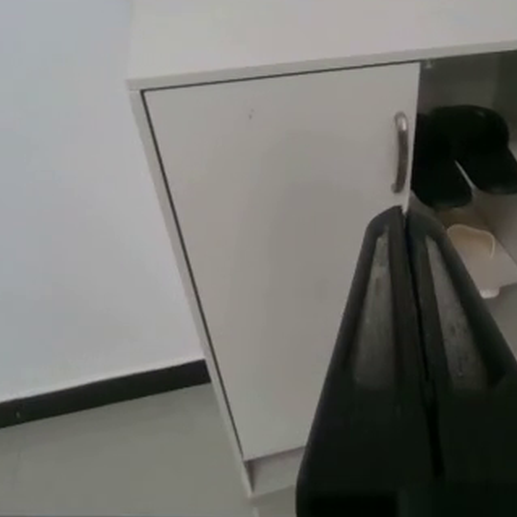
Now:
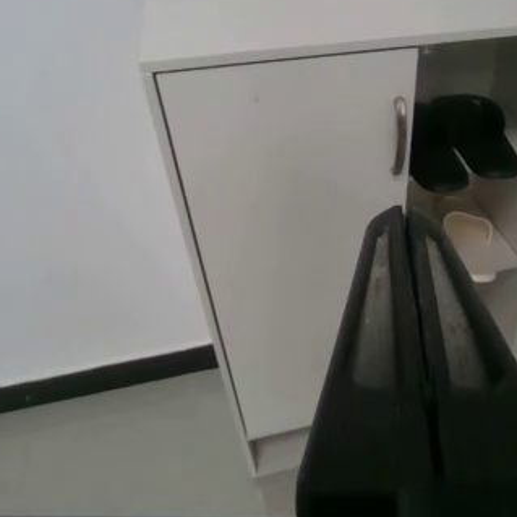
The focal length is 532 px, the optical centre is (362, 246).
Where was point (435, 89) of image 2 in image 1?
[436, 100]
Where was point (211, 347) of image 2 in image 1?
[203, 362]
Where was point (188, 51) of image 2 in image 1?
[178, 66]
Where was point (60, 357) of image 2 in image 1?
[52, 372]
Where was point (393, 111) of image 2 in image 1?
[393, 127]
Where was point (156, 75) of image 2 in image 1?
[144, 92]
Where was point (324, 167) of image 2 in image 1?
[322, 185]
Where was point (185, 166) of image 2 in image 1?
[176, 185]
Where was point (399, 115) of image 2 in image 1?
[400, 131]
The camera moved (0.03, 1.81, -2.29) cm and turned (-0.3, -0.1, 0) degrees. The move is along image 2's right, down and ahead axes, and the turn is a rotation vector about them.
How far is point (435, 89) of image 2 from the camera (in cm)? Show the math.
Same point in image 1: (436, 100)
Lens distortion: small
With the camera's turn undone = (436, 100) rotated by (0.3, 0.1, 0) degrees = (437, 97)
Disparity in y = 97 - 89 = 8 px, too small to triangulate
Estimated depth ≈ 83.3 cm
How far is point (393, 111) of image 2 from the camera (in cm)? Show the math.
Same point in image 1: (393, 127)
Lens distortion: small
With the camera's turn undone = (393, 127) rotated by (0.3, 0.1, 0) degrees = (394, 124)
Disparity in y = 124 - 111 = 13 px
Pixels from centre = 124 - 246 = -122 px
Depth = (focal length * move down - pixels from centre * move ahead) / disparity = (532 * 1.81 - (-122) * (-2.29)) / 13 = (962.92 - 279.38) / 13 = 683.54 / 13 = 52.6 cm
